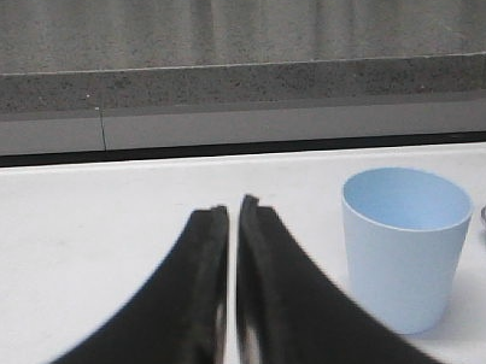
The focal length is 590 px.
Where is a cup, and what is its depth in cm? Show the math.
Position in the image: (405, 246)
Edge pixels: (344, 235), (457, 263)
Size in pixels = sqrt((457 - 344)^2 + (263 - 235)^2) = 116 px
Physical size: about 6.5 cm
Distance from the camera = focal length * physical size / size in pixels = 590 * 6.5 / 116 = 33.1 cm
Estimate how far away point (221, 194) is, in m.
0.523
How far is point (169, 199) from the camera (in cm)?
51.9
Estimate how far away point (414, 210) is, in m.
0.392
